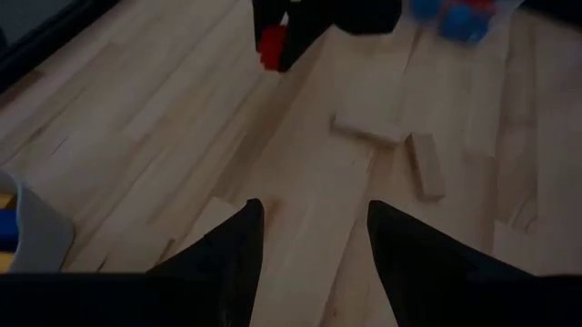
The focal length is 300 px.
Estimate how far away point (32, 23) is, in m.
0.33
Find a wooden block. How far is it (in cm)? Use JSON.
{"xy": [429, 180], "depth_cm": 30.5}
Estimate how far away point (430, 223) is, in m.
0.30
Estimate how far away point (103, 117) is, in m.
0.31
